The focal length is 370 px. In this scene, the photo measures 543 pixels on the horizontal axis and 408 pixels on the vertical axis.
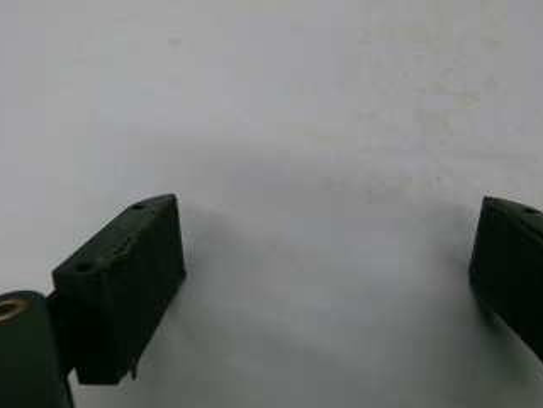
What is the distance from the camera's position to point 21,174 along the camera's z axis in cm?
13.0

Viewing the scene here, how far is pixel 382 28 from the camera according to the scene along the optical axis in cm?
15.3

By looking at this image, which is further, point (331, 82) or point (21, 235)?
point (331, 82)

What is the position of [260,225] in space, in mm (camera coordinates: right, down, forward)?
(-3, 7, 120)

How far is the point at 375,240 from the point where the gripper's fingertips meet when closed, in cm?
1.8

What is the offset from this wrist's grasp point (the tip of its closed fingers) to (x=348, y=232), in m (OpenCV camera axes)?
(0.009, 0.003, 0.006)

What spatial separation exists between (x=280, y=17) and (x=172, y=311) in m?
0.13

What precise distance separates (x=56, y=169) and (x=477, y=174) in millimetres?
145

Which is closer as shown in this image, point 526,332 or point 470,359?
point 526,332

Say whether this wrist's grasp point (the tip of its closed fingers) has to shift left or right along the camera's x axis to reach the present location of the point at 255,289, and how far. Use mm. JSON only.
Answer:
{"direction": "left", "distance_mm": 21}

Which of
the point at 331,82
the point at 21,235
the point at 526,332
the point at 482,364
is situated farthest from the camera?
the point at 331,82

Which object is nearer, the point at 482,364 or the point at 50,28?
the point at 482,364

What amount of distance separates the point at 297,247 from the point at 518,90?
0.11 m

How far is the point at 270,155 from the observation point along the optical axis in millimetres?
130

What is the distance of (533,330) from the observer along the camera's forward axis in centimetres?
7.1

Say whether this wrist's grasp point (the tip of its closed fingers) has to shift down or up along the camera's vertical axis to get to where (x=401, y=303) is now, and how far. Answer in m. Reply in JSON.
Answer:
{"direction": "down", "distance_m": 0.023}

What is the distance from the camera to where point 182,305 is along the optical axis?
11.2cm

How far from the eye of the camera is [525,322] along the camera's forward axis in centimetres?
7.3

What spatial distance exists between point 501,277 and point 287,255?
59 millimetres

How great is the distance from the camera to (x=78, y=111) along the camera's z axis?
0.463 feet

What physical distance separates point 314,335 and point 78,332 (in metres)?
0.06

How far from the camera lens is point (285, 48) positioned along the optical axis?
15.1 centimetres

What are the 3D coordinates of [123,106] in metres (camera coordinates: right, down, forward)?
(-0.055, -0.037, 0.142)

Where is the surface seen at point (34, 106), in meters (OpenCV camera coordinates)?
(-0.088, -0.036, 0.143)

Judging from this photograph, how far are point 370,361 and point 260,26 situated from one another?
0.444ft

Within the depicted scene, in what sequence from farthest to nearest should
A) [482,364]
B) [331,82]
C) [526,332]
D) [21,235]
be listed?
1. [331,82]
2. [21,235]
3. [482,364]
4. [526,332]

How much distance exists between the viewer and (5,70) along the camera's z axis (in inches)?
5.93
